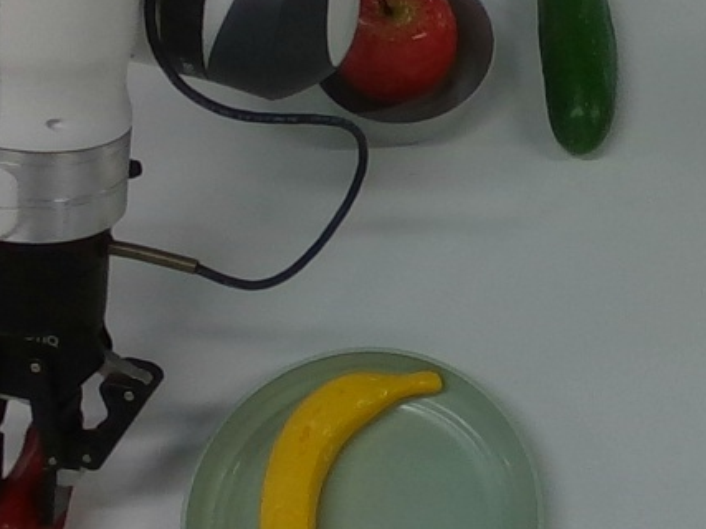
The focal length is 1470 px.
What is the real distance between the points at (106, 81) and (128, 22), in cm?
2.9
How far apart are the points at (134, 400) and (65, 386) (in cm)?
3.7
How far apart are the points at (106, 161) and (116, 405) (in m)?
0.136
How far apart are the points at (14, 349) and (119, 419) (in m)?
0.063
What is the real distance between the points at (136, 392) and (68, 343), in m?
0.041
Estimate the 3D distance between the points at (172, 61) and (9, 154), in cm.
11.1
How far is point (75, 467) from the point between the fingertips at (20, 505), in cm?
4.2
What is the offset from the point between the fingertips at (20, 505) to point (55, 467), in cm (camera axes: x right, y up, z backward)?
2.8, 2.5, 3.0
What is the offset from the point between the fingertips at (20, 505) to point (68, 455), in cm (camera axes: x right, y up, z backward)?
3.5, 3.1, 2.9
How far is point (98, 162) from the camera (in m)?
0.677
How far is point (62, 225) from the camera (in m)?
0.678
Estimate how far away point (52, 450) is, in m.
0.758
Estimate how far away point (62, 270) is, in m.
0.697
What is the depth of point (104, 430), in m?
0.749
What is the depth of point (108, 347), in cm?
74.9
